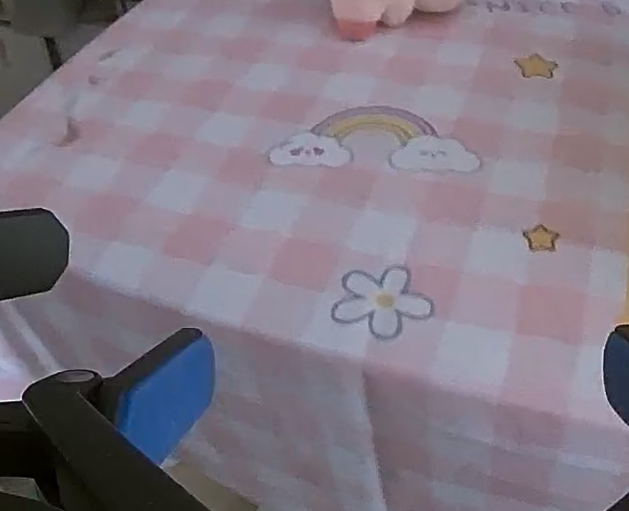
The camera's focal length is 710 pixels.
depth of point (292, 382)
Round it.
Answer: The camera sees point (292, 382) at a depth of 12 inches.
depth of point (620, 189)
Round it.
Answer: The camera sees point (620, 189) at a depth of 12 inches.
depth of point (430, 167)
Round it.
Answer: The camera sees point (430, 167) at a depth of 13 inches.
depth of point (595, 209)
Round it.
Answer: The camera sees point (595, 209) at a depth of 12 inches.
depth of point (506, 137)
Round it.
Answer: The camera sees point (506, 137) at a depth of 14 inches.
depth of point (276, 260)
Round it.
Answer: The camera sees point (276, 260) at a depth of 12 inches.
